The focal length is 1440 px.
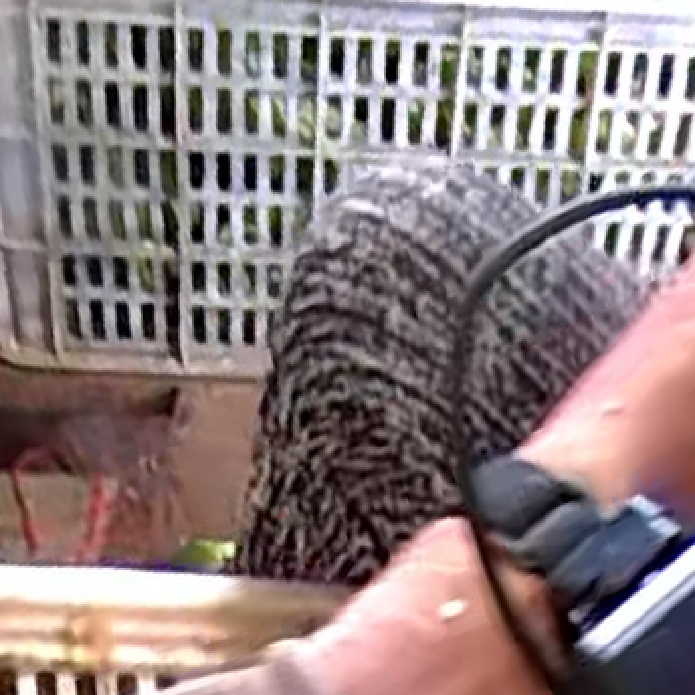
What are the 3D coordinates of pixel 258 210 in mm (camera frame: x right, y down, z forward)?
(-54, -84, 881)

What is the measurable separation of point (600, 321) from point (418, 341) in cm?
5.8

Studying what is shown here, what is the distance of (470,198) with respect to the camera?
47.4cm

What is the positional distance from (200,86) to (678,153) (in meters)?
0.289

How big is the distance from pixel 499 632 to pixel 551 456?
0.051 m

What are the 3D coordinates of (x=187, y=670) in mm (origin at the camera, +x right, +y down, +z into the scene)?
(-65, 131, 601)

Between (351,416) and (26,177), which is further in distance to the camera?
(26,177)

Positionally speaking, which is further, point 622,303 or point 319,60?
point 319,60

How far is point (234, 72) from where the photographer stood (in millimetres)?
824

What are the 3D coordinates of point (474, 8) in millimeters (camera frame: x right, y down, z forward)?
(72, -192, 800)

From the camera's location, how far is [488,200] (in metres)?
0.474

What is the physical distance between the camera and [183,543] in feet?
2.791

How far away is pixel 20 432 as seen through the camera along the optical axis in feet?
3.575

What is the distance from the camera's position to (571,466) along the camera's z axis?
369mm

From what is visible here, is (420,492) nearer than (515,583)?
No

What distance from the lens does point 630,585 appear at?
321 mm

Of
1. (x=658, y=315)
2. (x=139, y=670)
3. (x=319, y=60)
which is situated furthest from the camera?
(x=319, y=60)

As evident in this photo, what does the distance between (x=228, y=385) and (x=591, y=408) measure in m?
0.593

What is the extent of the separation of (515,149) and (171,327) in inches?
10.32

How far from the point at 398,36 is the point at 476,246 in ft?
1.243

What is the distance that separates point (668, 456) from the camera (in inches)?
14.34

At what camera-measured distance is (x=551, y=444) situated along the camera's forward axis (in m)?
0.376

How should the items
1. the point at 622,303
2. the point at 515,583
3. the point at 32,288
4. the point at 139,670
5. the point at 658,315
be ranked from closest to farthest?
the point at 515,583 < the point at 658,315 < the point at 622,303 < the point at 139,670 < the point at 32,288
